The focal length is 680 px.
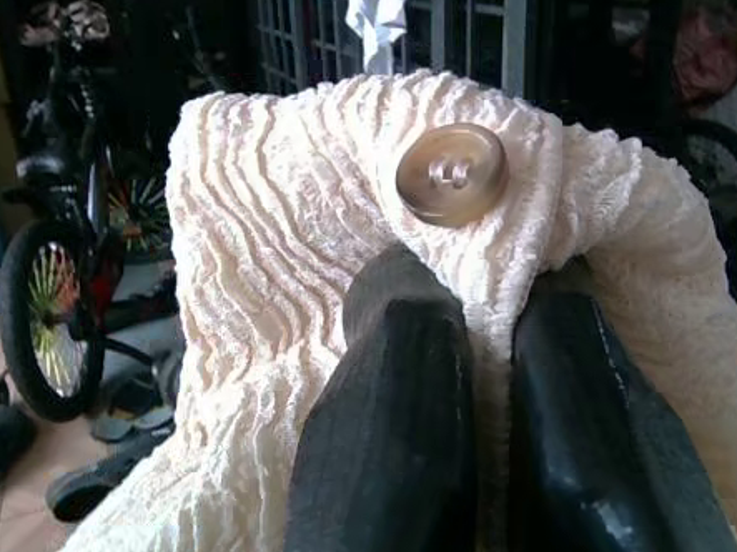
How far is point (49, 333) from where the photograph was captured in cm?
152.2

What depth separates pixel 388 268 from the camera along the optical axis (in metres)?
0.091

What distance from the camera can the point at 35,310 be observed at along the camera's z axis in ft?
4.710

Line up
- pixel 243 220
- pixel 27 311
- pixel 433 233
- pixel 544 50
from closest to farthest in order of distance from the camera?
pixel 433 233 → pixel 243 220 → pixel 544 50 → pixel 27 311

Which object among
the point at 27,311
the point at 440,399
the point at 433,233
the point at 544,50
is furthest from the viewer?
the point at 27,311

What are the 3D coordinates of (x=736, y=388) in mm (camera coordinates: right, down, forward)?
(55, 17, 100)

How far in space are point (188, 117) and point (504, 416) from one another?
8.1cm

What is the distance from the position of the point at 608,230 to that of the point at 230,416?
0.059 metres

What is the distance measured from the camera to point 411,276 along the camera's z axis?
0.274 ft

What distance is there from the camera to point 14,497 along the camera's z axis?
4.690 feet

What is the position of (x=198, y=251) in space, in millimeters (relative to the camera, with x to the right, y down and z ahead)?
(-28, -4, 115)

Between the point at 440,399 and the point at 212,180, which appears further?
the point at 212,180

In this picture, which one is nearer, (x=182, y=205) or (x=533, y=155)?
(x=533, y=155)

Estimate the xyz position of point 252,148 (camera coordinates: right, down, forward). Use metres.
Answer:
(-0.020, -0.022, 0.114)

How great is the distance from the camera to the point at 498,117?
0.085 metres

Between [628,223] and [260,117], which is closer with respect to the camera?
[628,223]

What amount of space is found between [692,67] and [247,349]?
1.000 m

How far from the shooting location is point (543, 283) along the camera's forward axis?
77mm

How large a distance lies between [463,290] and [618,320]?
0.093ft

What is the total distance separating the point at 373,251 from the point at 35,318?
4.895 ft

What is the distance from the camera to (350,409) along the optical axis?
64mm

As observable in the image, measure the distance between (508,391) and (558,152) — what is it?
31 mm

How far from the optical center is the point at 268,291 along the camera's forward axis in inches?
4.40
